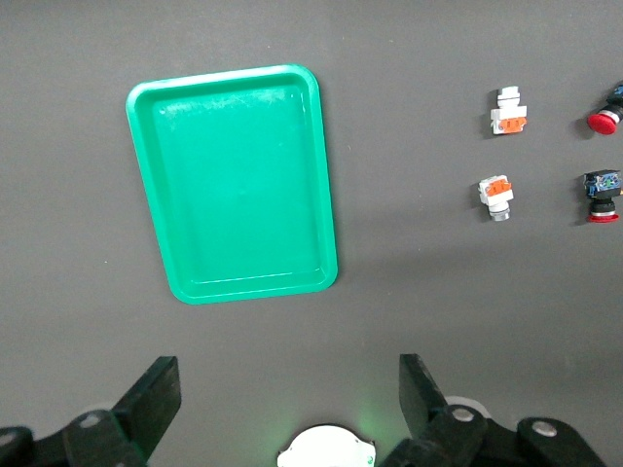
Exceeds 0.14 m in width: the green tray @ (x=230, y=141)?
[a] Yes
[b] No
a
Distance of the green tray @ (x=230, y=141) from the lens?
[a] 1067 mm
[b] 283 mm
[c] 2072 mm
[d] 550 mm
d
